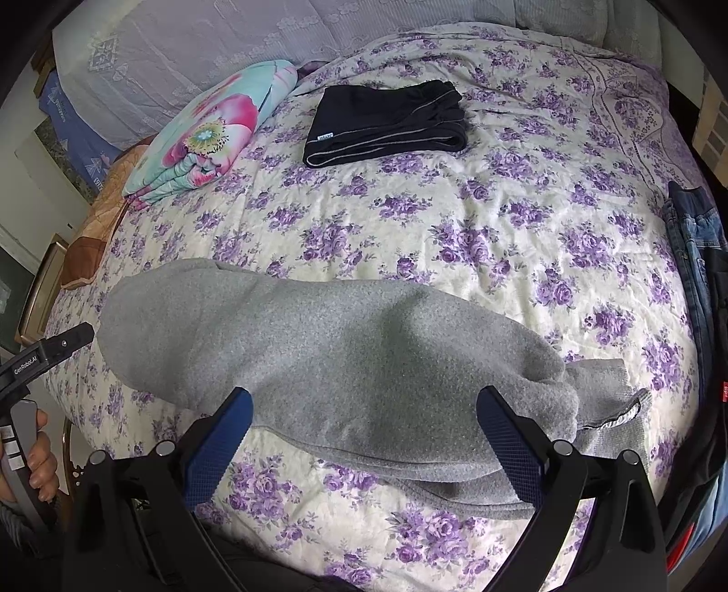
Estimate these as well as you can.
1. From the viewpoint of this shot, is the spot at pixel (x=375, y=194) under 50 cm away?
Yes
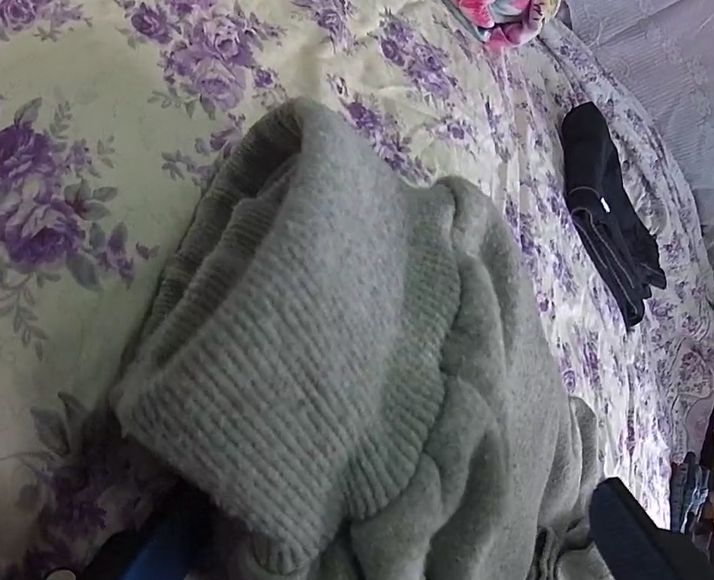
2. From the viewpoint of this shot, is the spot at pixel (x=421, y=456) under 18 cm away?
Yes
